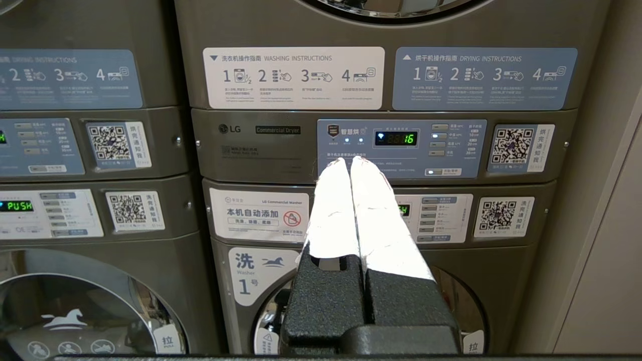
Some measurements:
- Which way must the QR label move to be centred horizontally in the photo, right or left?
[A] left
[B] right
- [B]
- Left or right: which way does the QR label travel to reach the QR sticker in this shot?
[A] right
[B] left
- [A]
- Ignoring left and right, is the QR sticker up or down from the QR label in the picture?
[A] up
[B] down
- [A]
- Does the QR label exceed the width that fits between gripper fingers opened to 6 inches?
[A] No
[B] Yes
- [A]
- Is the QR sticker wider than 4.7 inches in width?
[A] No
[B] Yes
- [A]
